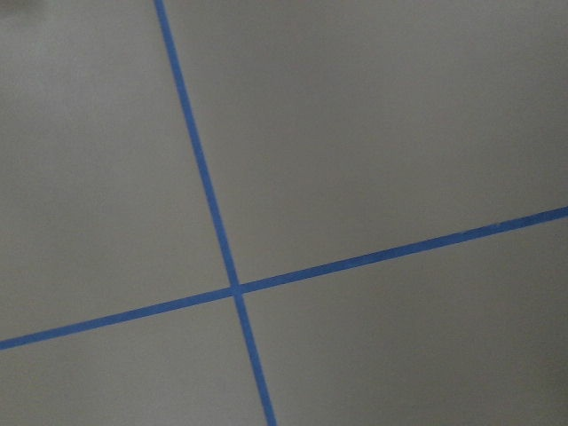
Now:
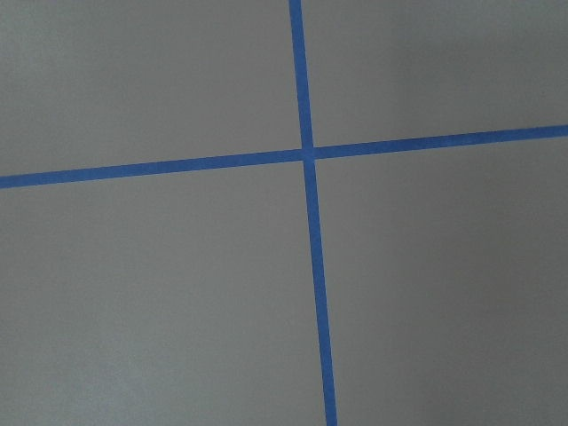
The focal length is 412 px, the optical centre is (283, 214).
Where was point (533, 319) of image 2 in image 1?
out of view
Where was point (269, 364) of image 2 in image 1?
out of view
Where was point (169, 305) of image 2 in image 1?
out of view
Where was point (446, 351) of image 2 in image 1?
out of view
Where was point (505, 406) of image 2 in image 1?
out of view
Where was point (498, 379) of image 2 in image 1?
out of view
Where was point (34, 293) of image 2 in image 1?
out of view
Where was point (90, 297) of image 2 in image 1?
out of view
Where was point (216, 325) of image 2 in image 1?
out of view
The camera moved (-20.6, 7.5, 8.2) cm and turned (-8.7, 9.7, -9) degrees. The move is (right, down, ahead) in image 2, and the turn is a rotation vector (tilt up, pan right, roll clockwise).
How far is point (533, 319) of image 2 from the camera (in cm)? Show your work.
Same point in image 1: out of view, so can't triangulate
Estimated depth: about 37.4 cm
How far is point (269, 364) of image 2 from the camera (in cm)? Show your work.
Same point in image 1: out of view, so can't triangulate
Estimated depth: about 37.3 cm
